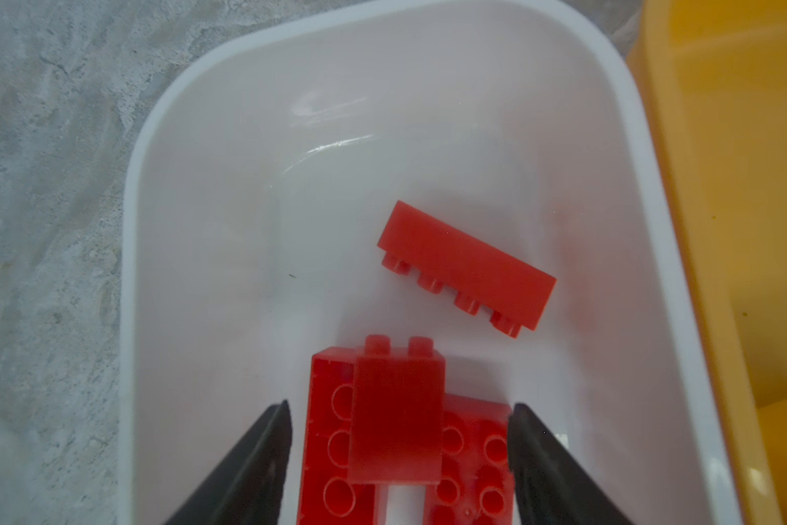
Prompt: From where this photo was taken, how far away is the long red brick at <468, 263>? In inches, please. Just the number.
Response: 5.0

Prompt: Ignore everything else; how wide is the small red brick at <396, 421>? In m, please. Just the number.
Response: 0.031

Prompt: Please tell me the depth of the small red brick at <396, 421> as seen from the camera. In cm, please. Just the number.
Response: 11.7

